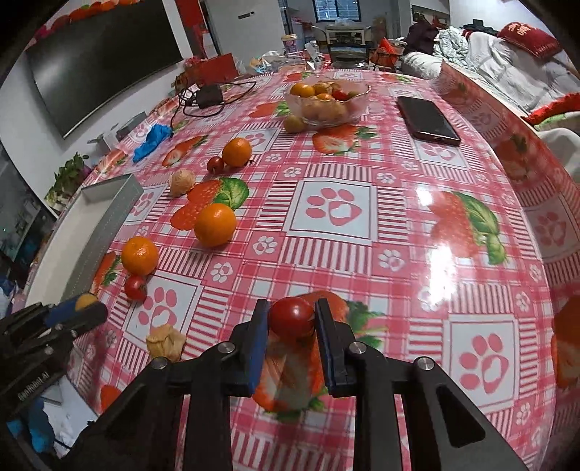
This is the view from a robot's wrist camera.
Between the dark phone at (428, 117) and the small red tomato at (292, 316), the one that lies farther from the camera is the dark phone.
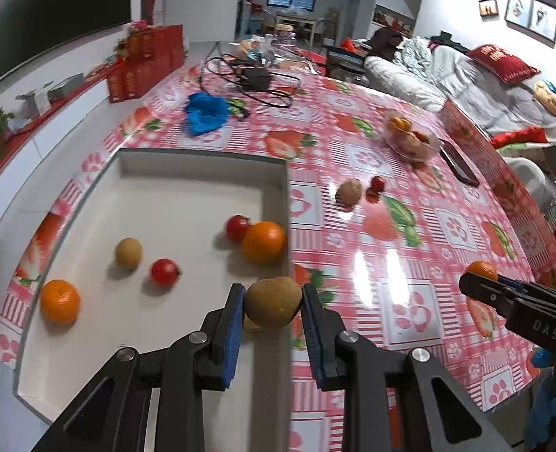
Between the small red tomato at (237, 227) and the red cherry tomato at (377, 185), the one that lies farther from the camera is the red cherry tomato.
